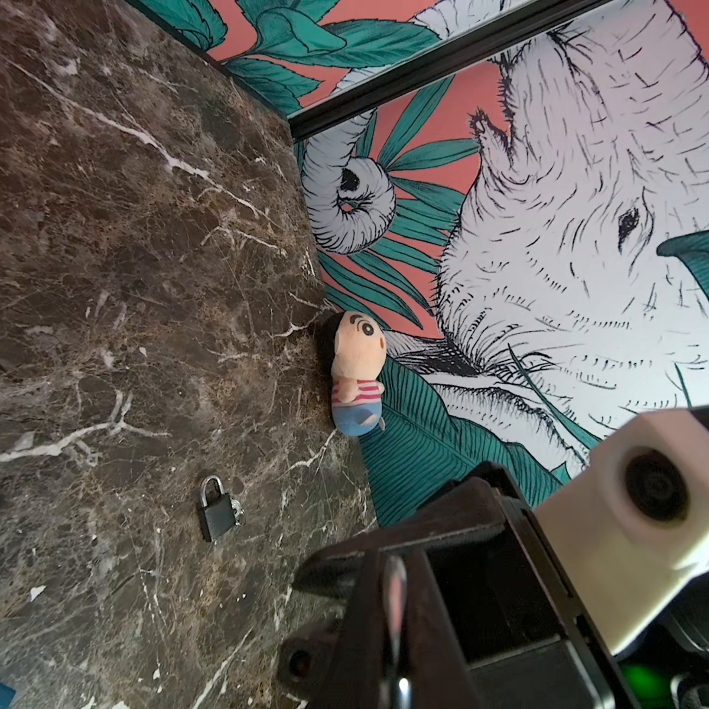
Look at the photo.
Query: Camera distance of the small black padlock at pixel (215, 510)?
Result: around 35.7 cm
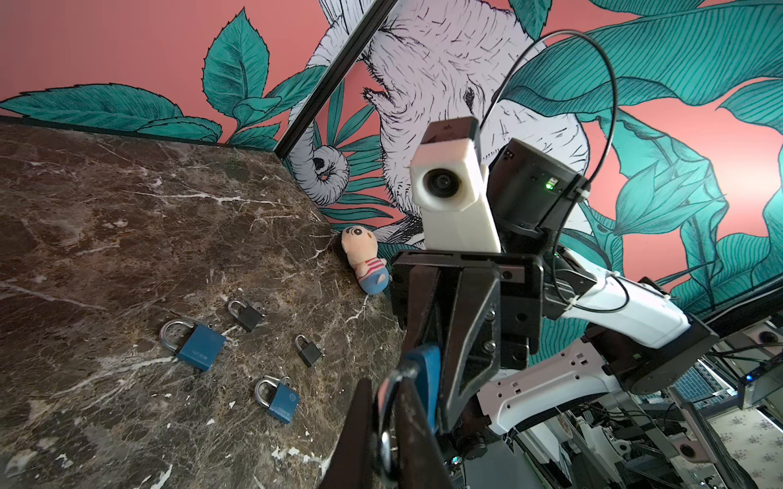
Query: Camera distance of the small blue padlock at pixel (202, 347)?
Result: around 34.5 cm
